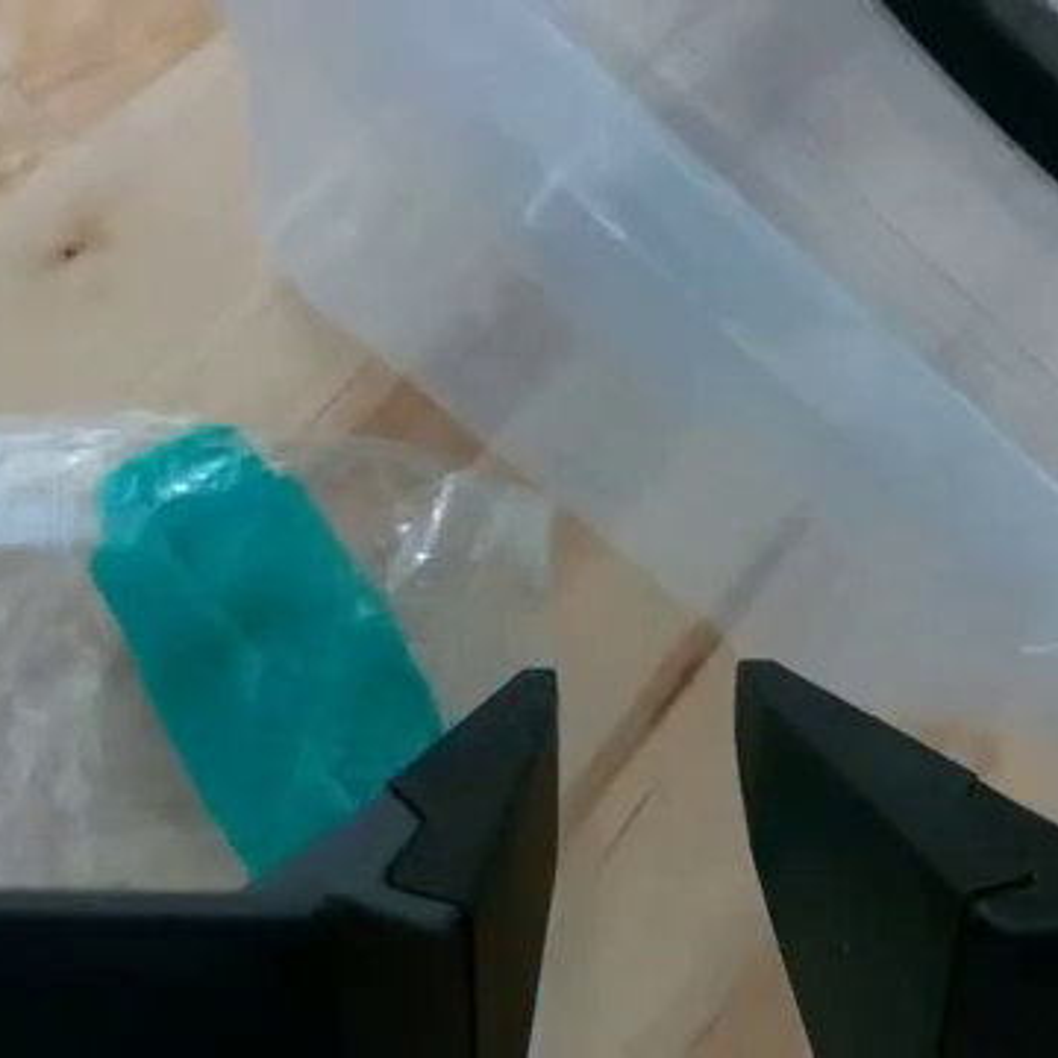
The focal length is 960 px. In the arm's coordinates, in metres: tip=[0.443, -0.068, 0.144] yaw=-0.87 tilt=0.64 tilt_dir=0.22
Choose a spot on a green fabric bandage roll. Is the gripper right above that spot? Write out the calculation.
Green fabric bandage roll: at (257, 653)
Spot straight below the gripper: (403, 724)
Gap right in the picture ≈ -0.038 m
Gap up in the picture ≈ 0.015 m
Picture right, in the arm's axes = (cos(yaw), sin(yaw)) = (cos(-0.87), sin(-0.87)) = (0.645, -0.764)
Picture up, in the arm's axes = (-sin(yaw), cos(yaw)) = (0.764, 0.645)
Move = gap right · picture right + gap up · picture up = -0.038 · (0.645, -0.764) + 0.015 · (0.764, 0.645) = (-0.013, 0.039) m
Goal = tip + move = (0.443, -0.068) + (-0.013, 0.039) = (0.430, -0.029) m
Length of the move = √((-0.013)² + 0.039²) = 0.041 m
Lined up (within 0.02 m)? 0.041 ≥ 0.02, so no
